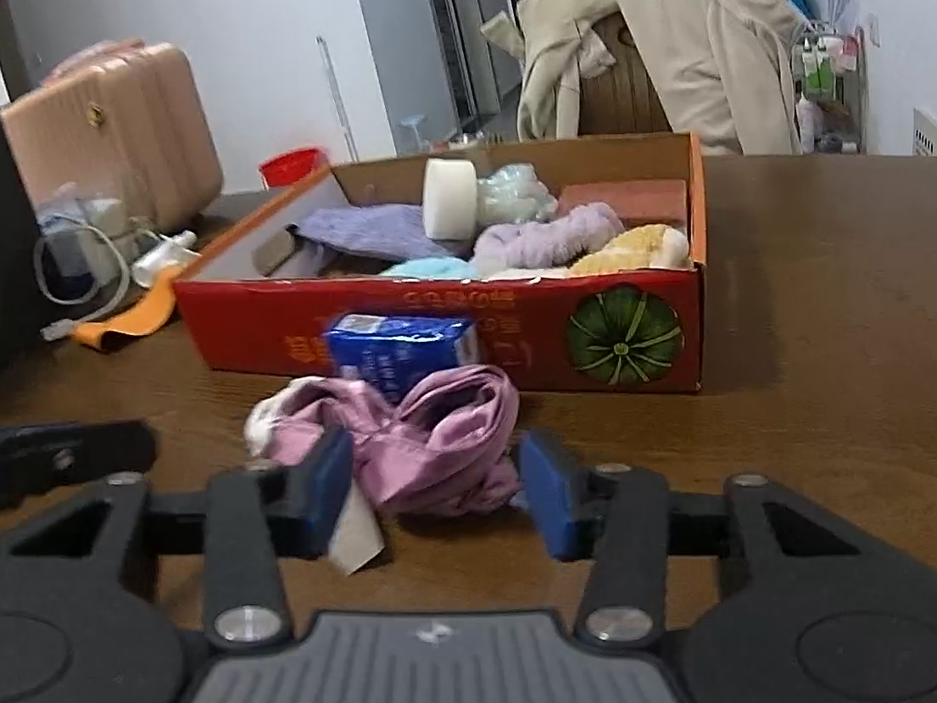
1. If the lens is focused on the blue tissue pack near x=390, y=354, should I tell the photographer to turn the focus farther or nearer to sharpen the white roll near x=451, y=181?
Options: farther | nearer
farther
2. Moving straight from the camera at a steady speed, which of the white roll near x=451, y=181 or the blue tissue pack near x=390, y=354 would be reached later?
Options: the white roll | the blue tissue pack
the white roll
